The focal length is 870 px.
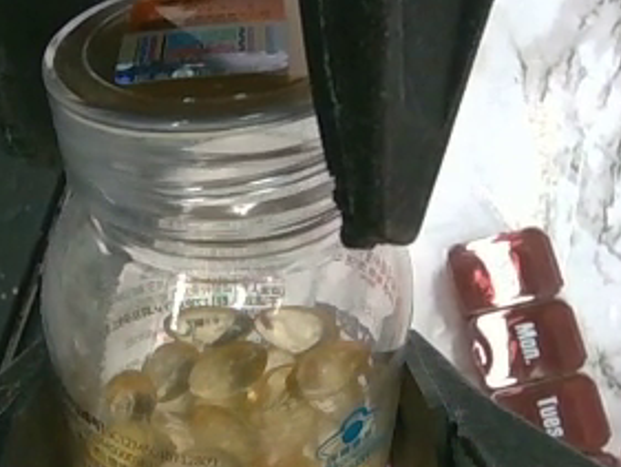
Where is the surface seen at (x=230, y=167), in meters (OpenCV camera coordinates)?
(-0.008, -0.007, 0.088)

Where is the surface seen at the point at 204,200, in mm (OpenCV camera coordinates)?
(-11, -3, 90)

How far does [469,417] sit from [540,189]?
0.276 meters

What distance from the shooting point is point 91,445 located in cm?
11.6

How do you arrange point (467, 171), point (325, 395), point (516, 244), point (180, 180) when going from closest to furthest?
1. point (180, 180)
2. point (325, 395)
3. point (516, 244)
4. point (467, 171)

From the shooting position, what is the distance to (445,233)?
36.2 centimetres

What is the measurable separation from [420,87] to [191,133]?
2.3 centimetres

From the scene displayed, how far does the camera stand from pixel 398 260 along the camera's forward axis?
0.120 m

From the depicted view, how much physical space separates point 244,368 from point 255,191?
0.025 meters

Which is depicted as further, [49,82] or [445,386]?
[445,386]

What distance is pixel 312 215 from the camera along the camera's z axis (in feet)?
0.311

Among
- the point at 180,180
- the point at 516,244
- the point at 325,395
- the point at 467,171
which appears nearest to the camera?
the point at 180,180

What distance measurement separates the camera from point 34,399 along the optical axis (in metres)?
0.111

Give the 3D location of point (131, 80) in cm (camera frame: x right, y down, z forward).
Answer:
(-1.9, -1.6, 9.1)

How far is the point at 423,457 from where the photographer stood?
112 mm

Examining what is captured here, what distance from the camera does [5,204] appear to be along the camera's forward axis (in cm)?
37.4

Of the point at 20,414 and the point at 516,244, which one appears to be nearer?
the point at 20,414

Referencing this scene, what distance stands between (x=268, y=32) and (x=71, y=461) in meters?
0.072

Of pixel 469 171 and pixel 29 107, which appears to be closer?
pixel 29 107

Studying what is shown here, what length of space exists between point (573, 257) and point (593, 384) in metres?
0.058

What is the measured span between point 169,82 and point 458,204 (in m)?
0.285

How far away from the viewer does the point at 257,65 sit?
0.304 ft

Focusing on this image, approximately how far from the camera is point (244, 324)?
0.101 metres
